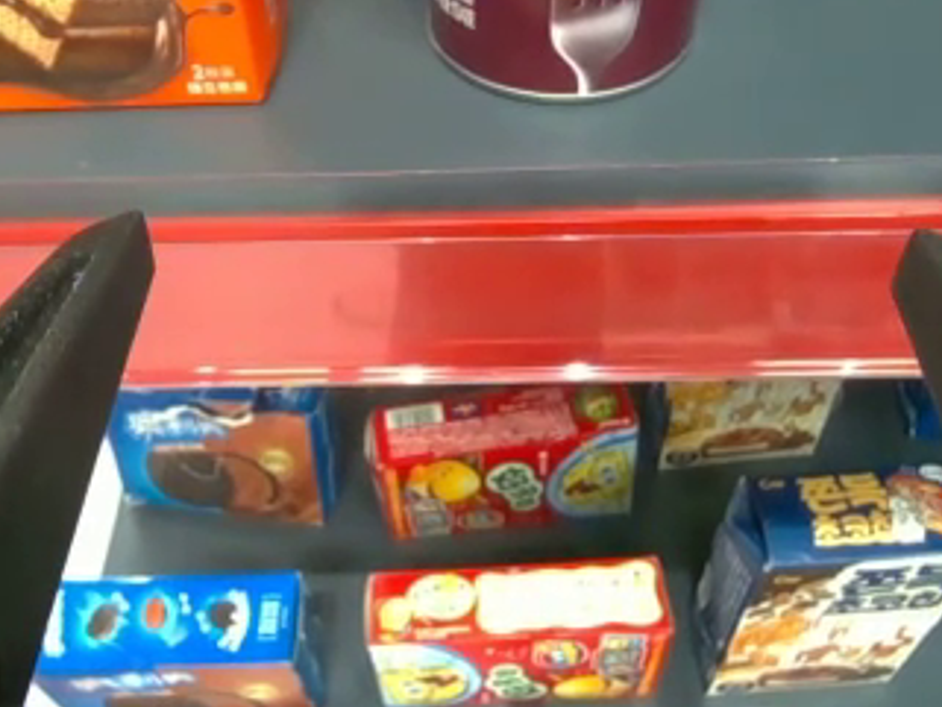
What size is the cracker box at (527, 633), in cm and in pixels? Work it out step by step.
Physical span ≈ 14.9 cm
Edge pixels: (368, 643), (669, 625)
Apparent span = √((669 - 368)² + (643 - 625)²) = 302 px
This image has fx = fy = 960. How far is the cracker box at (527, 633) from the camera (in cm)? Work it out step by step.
Distance = focal length · physical span / apparent span = 960 · 14.9 / 302 = 47.4 cm
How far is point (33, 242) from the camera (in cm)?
21.5
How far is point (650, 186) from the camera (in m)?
0.21
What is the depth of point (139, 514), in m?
0.59
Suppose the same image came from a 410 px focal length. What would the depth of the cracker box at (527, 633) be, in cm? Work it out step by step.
Distance = focal length · physical span / apparent span = 410 · 14.9 / 302 = 20.2 cm
